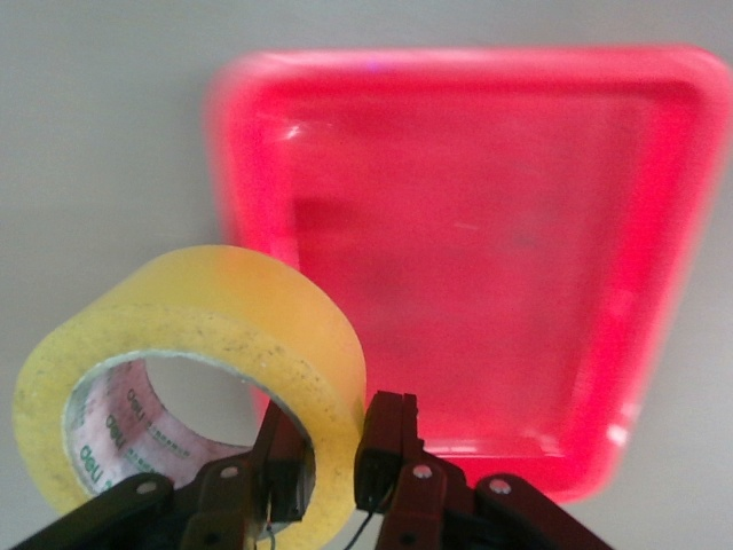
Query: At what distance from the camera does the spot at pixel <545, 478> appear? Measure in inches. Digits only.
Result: 14.5
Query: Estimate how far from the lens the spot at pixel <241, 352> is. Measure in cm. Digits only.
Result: 12.0
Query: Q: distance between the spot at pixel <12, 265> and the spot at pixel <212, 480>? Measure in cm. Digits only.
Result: 30.5
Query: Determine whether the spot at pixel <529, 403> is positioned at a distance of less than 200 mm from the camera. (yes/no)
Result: no
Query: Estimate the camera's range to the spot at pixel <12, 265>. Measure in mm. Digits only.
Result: 309
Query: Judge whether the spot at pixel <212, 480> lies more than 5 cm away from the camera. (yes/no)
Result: yes
